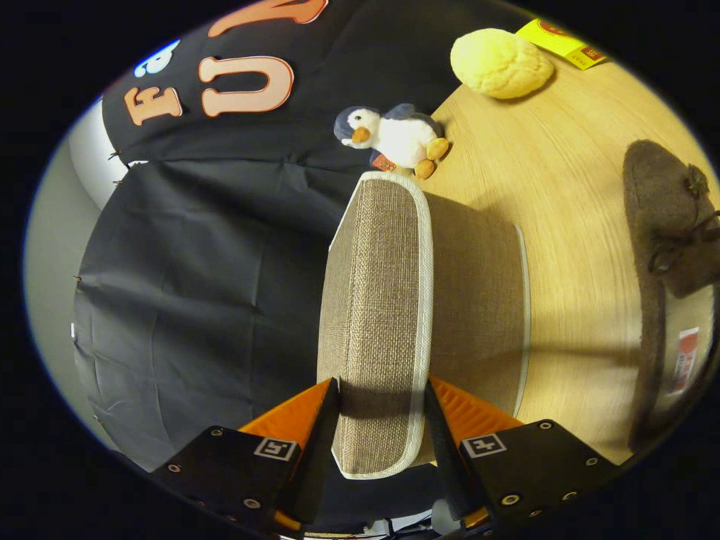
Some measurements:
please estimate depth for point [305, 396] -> 0.115m
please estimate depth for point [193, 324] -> 0.683m
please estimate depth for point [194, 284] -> 0.728m
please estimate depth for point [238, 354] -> 0.688m
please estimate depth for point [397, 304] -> 0.134m
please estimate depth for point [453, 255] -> 0.174m
